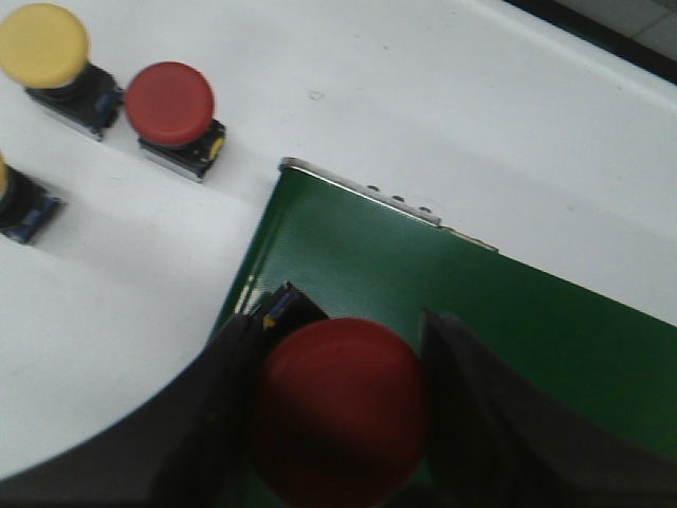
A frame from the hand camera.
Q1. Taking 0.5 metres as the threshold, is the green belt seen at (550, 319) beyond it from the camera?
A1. No

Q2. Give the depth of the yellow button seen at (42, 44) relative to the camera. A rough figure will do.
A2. About 23 centimetres

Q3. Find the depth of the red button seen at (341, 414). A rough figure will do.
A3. About 10 centimetres

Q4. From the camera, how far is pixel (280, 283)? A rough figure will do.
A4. About 23 centimetres

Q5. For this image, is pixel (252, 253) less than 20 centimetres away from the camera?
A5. No

